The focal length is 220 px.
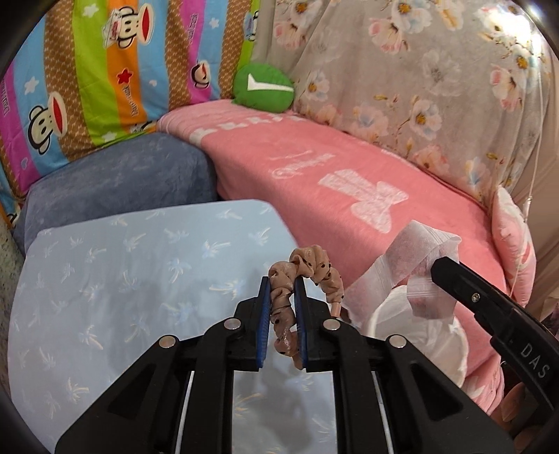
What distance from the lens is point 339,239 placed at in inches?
17.98

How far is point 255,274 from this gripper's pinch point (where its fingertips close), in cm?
22.8

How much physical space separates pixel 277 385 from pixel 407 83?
42.16 inches

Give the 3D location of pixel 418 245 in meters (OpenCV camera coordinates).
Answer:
(0.096, 0.012, 0.133)

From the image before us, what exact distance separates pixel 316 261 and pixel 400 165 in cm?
84.5

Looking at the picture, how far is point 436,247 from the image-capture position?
0.393 ft

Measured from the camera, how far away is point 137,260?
0.312m

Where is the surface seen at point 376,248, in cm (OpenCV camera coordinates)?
(18.9, 4.0, 41.3)

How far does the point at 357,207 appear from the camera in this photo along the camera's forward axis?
472 mm

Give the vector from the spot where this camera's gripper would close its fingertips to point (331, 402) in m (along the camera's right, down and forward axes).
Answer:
(0.063, 0.194, 0.078)

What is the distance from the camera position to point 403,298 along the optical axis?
363 millimetres

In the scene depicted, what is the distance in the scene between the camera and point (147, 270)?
0.998 ft

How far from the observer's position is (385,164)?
74.8cm

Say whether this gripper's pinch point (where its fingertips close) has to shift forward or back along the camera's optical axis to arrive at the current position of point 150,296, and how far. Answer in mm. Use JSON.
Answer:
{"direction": "forward", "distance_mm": 142}

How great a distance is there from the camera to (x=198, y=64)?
714mm

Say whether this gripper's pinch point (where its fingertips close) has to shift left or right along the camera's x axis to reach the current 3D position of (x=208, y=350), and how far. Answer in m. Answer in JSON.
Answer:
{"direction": "left", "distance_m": 0.026}

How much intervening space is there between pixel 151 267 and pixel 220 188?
476 mm

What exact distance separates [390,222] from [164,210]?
0.515 meters

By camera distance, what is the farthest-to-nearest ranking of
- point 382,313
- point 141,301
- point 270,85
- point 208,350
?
point 270,85 > point 382,313 > point 141,301 > point 208,350

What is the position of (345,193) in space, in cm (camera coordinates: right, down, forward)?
(14.9, -8.5, 50.8)

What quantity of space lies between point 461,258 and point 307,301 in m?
0.559

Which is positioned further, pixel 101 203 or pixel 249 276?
pixel 101 203

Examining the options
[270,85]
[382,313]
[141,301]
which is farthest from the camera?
[270,85]

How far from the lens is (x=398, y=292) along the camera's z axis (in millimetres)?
347

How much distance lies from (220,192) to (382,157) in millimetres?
675

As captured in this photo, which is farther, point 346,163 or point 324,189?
point 346,163

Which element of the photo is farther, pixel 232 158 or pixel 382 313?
pixel 232 158
